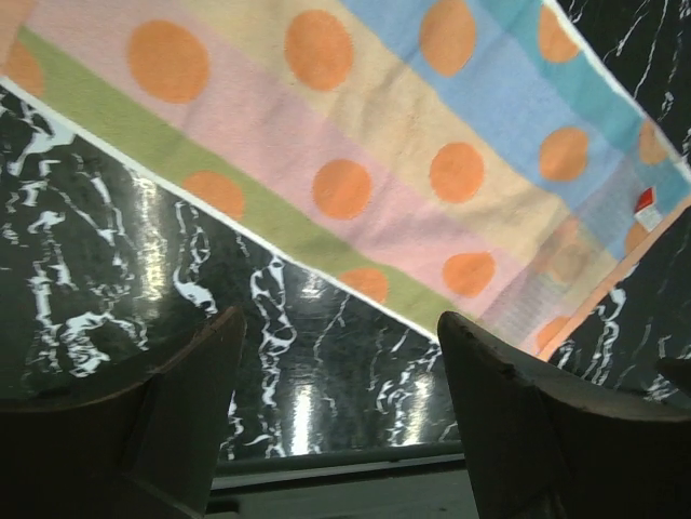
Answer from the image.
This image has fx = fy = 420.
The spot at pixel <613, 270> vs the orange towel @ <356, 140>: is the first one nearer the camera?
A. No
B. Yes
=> A.
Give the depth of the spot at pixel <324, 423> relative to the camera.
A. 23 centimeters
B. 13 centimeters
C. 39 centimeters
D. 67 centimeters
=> C.
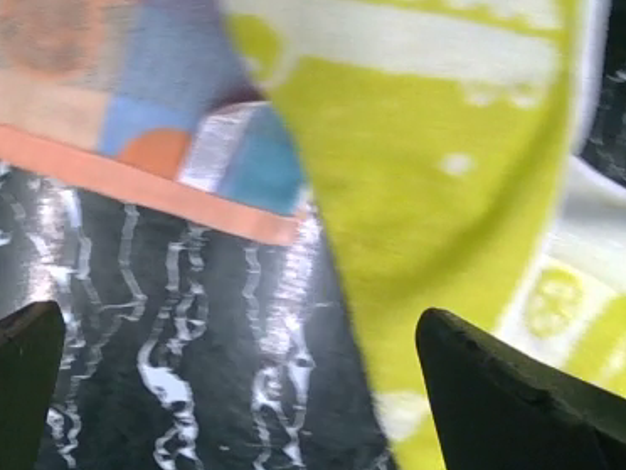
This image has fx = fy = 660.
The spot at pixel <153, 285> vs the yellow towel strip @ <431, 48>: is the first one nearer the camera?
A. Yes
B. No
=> B.
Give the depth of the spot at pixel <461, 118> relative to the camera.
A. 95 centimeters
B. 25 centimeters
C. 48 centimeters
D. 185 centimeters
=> B.
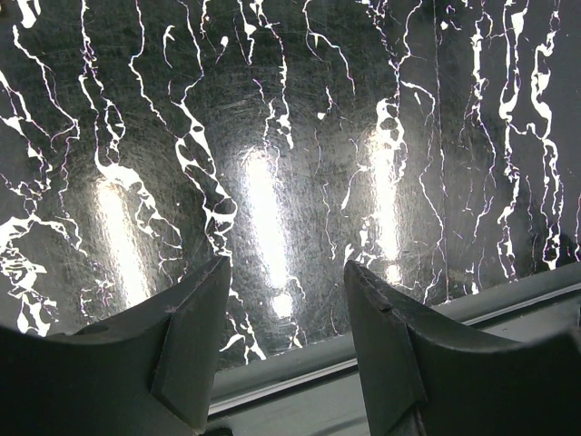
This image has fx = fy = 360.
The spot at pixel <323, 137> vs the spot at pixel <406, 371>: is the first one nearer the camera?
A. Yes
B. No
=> B.
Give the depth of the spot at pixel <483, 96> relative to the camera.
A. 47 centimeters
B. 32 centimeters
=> B.
